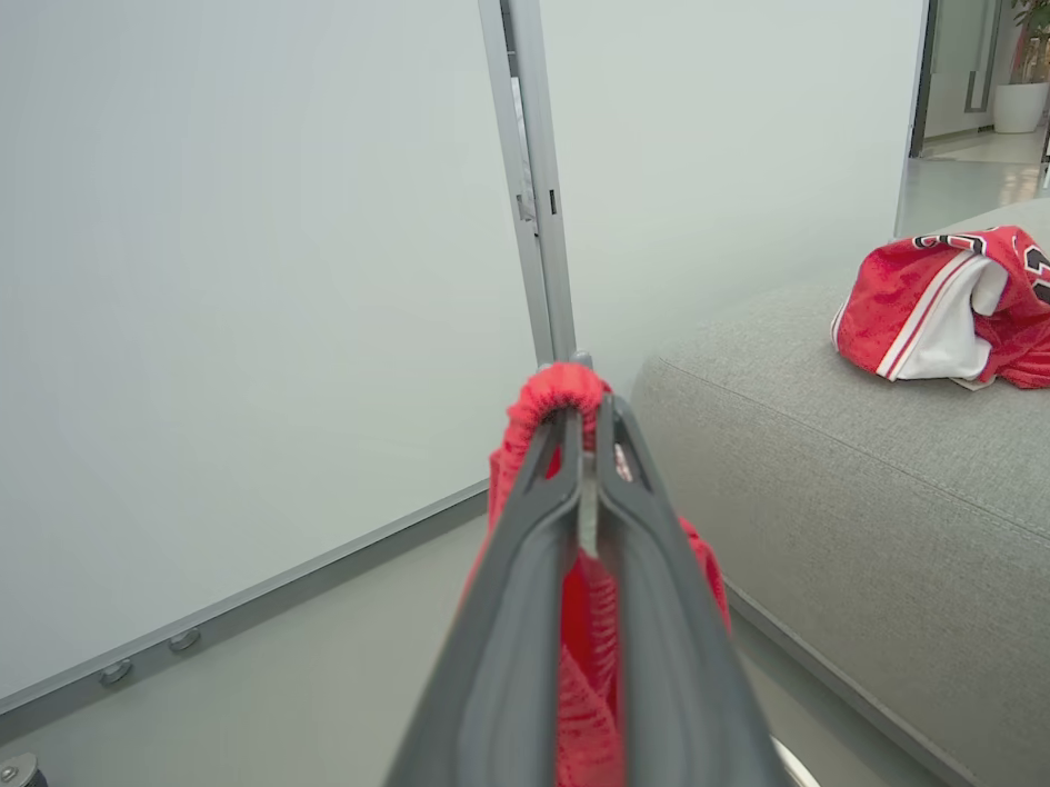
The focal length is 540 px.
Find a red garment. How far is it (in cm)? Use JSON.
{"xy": [958, 312], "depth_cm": 42.7}
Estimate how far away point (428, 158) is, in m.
0.681
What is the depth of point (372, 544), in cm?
88.1
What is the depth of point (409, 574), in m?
0.815
